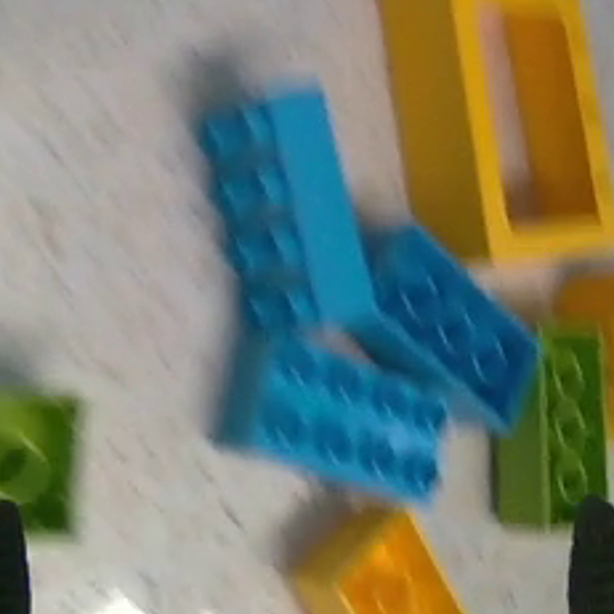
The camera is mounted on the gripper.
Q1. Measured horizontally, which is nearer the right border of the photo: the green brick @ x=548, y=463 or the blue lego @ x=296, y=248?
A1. the green brick

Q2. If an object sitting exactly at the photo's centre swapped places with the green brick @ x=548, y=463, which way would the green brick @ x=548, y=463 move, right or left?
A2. left

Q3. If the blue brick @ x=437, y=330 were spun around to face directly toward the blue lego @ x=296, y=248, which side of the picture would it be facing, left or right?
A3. left

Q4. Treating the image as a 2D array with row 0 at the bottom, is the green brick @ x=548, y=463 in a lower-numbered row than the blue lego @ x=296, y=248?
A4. yes

